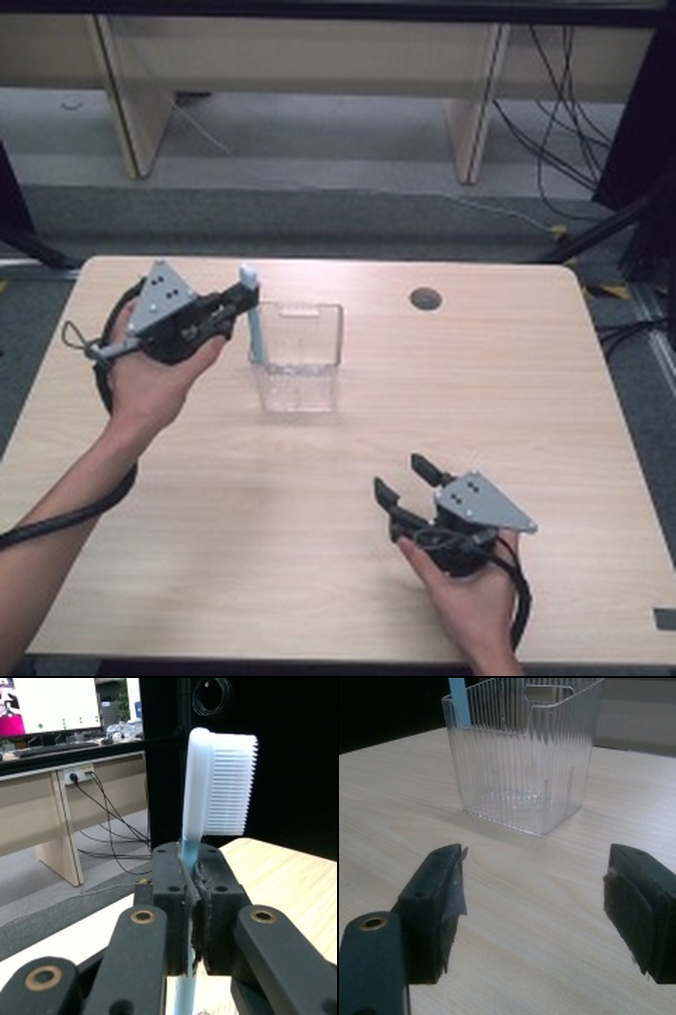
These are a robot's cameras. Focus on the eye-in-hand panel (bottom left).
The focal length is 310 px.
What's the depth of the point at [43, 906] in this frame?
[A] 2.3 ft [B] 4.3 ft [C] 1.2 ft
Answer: [B] 4.3 ft
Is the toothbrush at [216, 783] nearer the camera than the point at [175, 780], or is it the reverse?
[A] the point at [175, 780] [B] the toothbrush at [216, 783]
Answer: [B] the toothbrush at [216, 783]
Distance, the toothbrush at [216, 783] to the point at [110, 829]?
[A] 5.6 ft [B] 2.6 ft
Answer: [A] 5.6 ft
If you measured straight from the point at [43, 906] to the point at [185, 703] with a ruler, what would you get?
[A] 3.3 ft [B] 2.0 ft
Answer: [A] 3.3 ft
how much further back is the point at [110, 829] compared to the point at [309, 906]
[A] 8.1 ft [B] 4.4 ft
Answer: [B] 4.4 ft
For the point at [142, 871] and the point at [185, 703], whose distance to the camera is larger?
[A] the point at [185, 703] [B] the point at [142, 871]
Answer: [B] the point at [142, 871]
